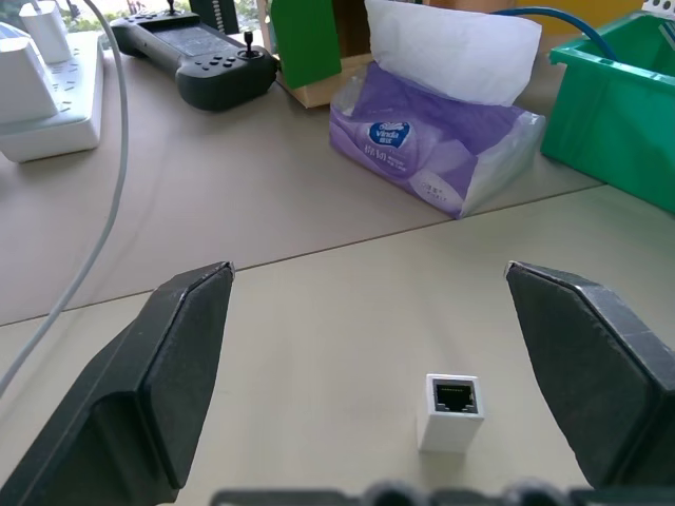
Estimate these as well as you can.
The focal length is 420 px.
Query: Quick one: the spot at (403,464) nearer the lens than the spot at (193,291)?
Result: Nope
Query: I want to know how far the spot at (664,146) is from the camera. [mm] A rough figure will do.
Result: 250 millimeters
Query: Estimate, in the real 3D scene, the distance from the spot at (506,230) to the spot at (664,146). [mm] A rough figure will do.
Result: 106 millimeters
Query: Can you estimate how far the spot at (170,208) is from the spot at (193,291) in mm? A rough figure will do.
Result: 235 millimeters
